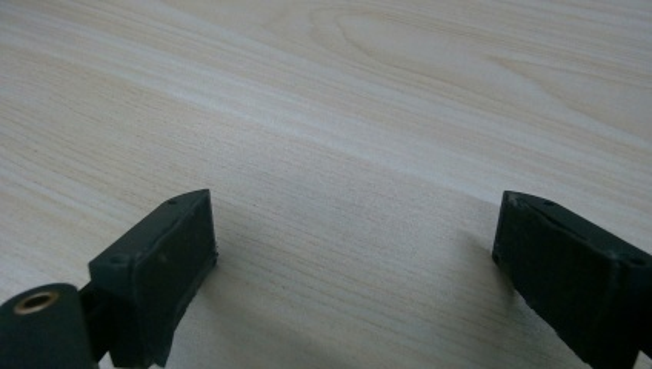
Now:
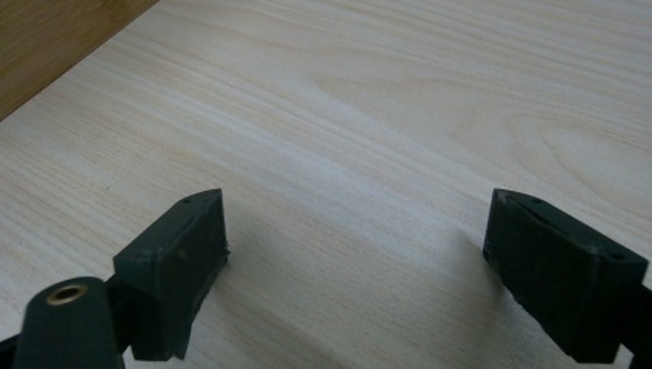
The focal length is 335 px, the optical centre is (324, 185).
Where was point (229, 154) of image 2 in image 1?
[77, 53]
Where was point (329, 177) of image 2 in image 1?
[159, 62]
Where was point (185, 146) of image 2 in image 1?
[37, 50]
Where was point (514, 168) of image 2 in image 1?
[311, 45]
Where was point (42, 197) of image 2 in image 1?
out of view
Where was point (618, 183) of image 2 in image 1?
[390, 49]
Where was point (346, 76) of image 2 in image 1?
out of view
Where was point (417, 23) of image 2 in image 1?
out of view
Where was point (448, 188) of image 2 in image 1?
[254, 62]
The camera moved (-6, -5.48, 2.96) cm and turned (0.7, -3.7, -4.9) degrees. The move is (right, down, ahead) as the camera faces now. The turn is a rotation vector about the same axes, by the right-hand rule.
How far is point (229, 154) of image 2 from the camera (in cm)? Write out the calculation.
Match in image 1: (77, 53)
Lens distortion: small
Corrected for the turn = (77, 53) rotated by (-0.7, 3.7, 4.9) degrees = (121, 44)
Disparity in y = 44 - 154 = -110 px
Pixels from centre = 44 - 185 = -141 px
Depth = (focal length * move down - pixels from centre * move ahead) / disparity = (335 * (-5.48) - (-141) * 2.96) / (-110) = (-1835.8 - (-417.36)) / (-110) = -1418.44 / (-110) = 12.9 cm
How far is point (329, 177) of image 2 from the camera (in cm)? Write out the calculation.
Match in image 1: (159, 62)
Lens distortion: small
Corrected for the turn = (159, 62) rotated by (-0.7, 3.7, 4.9) degrees = (196, 58)
Disparity in x = 196 - 329 = -133 px
Pixels from centre = 196 - 324 = -128 px
Depth = (focal length * move right - pixels from centre * move ahead) / disparity = (335 * (-6) - (-128) * 2.96) / (-133) = (-2010 - (-378.88)) / (-133) = -1631.12 / (-133) = 12.3 cm
